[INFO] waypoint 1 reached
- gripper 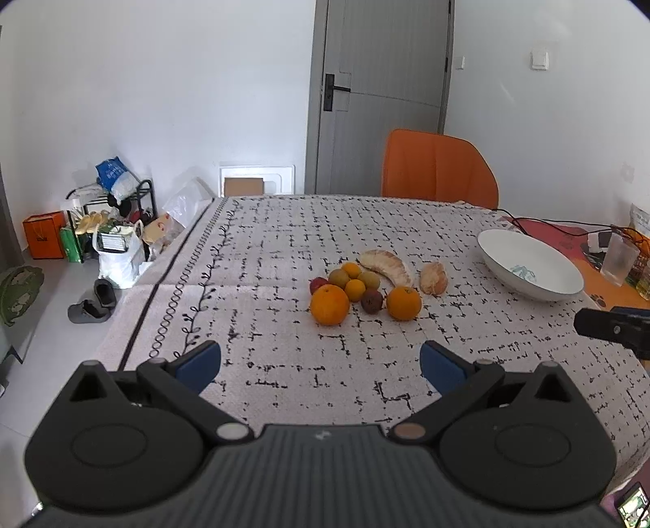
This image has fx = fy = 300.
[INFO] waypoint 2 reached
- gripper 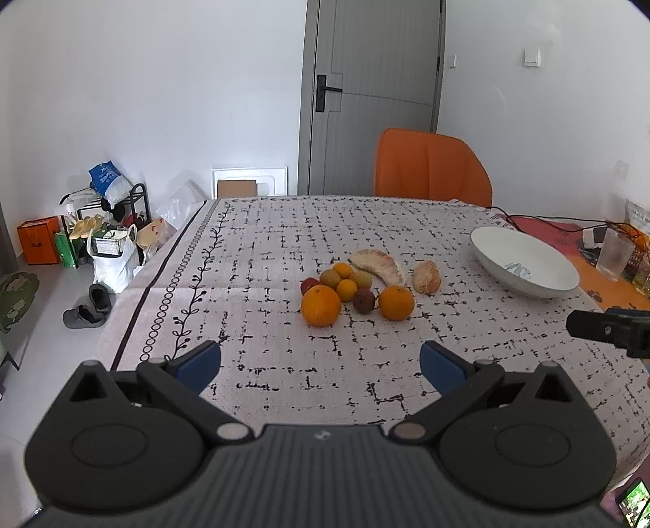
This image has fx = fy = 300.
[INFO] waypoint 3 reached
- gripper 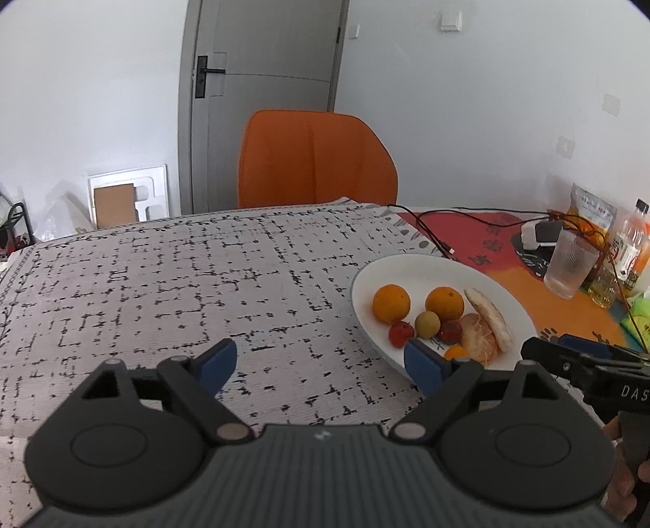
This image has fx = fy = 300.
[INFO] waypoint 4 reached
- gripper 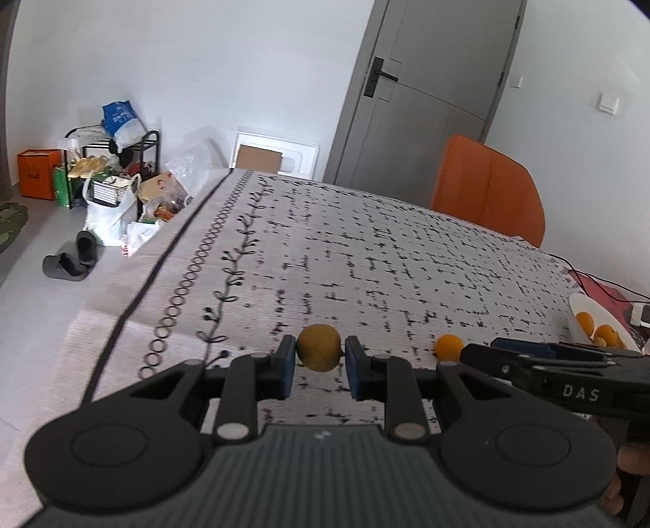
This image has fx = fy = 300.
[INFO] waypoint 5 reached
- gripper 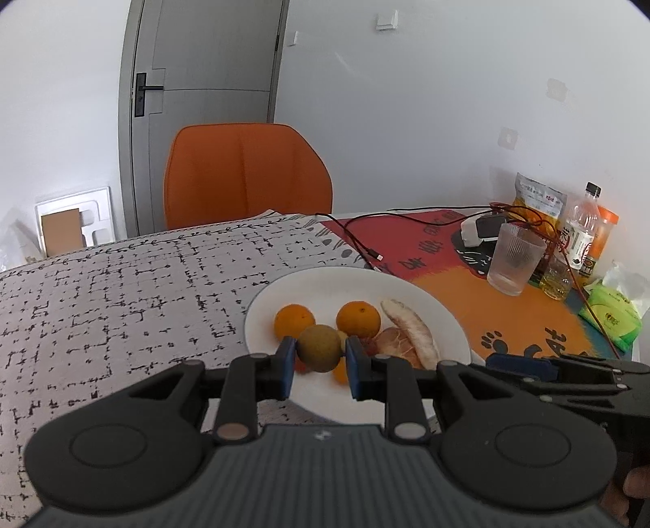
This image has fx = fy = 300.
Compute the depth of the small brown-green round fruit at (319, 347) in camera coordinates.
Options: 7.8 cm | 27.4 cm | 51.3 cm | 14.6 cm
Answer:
14.6 cm
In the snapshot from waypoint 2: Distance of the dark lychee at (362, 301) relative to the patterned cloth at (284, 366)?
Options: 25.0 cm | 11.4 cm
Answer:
11.4 cm
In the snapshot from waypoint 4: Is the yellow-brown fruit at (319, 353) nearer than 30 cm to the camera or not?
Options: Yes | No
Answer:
Yes
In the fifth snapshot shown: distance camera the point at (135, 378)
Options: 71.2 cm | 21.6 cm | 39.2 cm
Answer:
21.6 cm
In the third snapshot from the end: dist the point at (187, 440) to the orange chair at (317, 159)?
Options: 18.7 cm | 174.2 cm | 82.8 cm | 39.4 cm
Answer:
82.8 cm
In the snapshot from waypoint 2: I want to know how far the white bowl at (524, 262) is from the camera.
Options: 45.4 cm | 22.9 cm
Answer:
45.4 cm
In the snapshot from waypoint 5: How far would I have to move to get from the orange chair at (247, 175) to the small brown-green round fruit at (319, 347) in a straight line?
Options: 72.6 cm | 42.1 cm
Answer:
72.6 cm
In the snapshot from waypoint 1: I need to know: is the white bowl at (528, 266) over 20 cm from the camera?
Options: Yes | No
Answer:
Yes
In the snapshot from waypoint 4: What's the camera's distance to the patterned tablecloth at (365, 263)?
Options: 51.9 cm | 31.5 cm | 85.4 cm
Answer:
31.5 cm
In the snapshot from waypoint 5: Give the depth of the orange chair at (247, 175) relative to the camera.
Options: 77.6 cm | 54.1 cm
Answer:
77.6 cm
